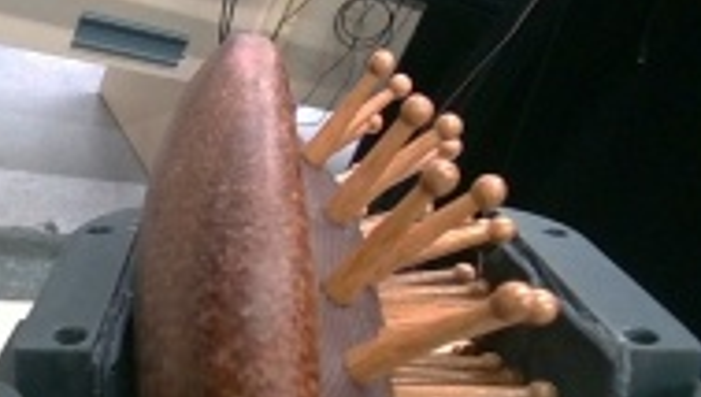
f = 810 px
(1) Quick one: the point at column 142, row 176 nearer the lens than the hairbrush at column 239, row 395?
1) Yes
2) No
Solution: 2
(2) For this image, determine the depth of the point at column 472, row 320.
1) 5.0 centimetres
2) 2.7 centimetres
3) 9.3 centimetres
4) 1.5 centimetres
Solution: 3
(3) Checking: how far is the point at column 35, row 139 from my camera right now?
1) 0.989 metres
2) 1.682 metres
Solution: 2
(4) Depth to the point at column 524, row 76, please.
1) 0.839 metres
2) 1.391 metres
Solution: 2
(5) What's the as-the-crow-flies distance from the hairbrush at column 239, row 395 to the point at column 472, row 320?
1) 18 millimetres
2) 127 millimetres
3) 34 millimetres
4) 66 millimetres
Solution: 3
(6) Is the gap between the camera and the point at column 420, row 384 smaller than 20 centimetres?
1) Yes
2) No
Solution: 1
